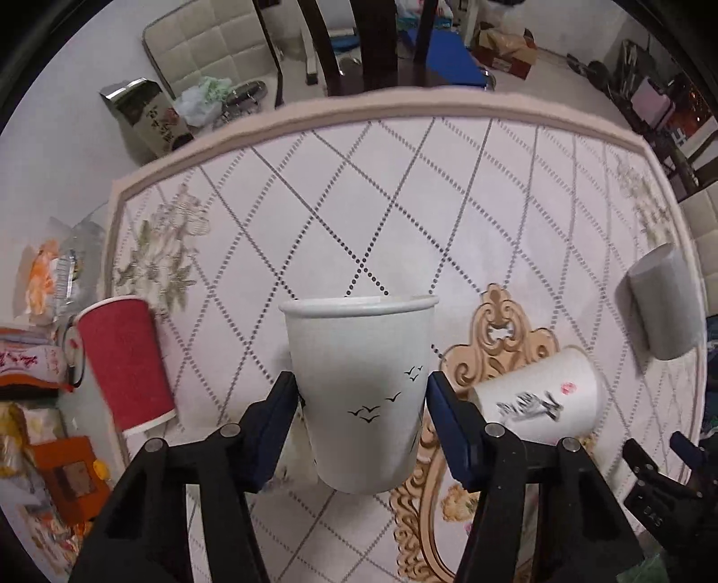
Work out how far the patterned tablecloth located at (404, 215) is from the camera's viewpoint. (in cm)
roughly 22.1 centimeters
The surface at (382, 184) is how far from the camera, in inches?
roughly 8.9 inches
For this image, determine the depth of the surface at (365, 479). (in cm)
roughly 10.2 centimeters
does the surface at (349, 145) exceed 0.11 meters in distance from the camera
yep
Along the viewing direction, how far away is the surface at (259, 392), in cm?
roughly 20.7 centimeters
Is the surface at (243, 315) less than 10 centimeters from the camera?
nope
